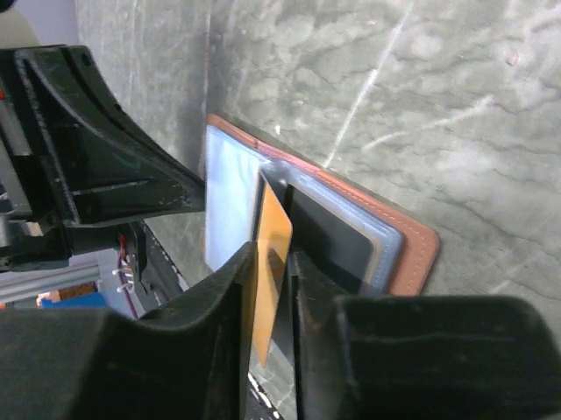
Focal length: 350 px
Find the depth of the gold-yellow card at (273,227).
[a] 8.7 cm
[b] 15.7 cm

[b] 15.7 cm

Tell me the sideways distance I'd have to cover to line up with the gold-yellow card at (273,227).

0.3 cm to the left

